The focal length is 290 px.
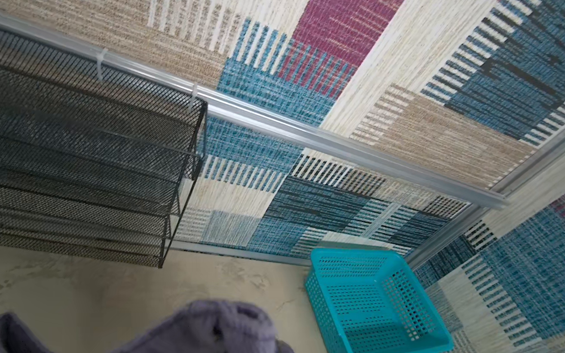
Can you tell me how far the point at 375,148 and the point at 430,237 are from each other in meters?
0.476

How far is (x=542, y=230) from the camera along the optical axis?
0.754 m

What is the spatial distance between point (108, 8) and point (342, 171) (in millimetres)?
522

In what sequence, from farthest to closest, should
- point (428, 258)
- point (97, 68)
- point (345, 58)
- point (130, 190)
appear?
point (428, 258), point (130, 190), point (345, 58), point (97, 68)

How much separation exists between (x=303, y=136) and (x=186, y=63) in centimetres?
23.0

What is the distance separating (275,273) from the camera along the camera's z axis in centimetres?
75.0

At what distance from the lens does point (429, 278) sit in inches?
37.99

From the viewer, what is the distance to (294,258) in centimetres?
82.6

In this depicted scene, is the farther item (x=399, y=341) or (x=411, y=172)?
(x=399, y=341)

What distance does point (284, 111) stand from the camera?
0.545 meters

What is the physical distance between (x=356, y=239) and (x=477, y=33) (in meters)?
0.549

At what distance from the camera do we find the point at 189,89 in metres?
0.436

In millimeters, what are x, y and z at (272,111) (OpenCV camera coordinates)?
(-23, -111, 535)

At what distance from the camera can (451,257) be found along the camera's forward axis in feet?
3.015

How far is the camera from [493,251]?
0.831 metres

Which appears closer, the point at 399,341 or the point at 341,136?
the point at 341,136

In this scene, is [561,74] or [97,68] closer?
[97,68]

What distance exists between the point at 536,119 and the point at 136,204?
888 mm

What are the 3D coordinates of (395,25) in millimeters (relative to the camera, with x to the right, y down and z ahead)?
(173, -220, 482)

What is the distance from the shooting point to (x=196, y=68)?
0.457m

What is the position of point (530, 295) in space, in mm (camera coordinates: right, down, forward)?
(592, 272, 743)

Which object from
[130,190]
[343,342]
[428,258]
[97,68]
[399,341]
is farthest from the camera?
[428,258]

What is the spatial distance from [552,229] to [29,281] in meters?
1.126
